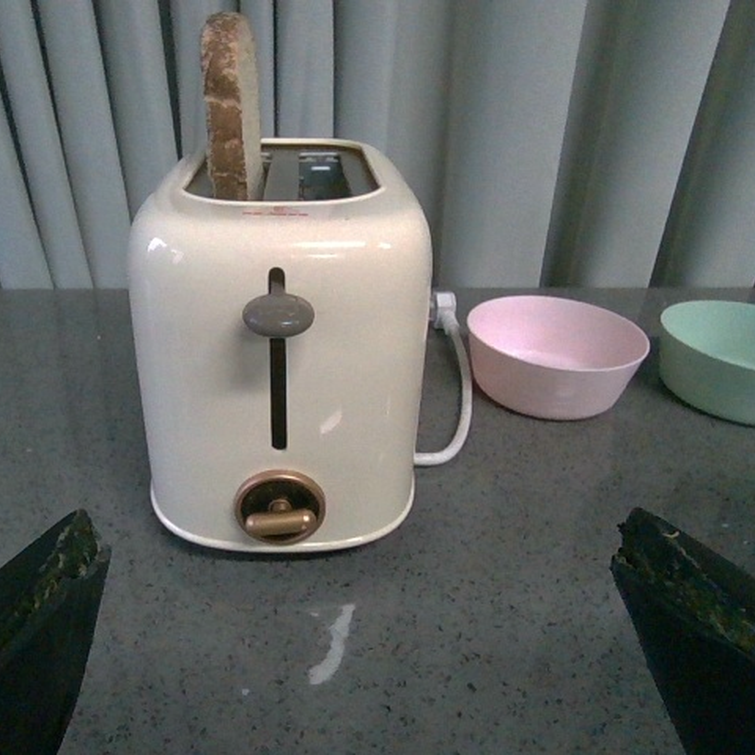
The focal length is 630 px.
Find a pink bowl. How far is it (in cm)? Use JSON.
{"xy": [532, 342], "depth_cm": 48.5}
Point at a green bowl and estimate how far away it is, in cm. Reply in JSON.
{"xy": [724, 376], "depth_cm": 39.3}
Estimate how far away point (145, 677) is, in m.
0.249
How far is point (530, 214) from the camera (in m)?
0.587
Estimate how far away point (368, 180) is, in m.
0.308
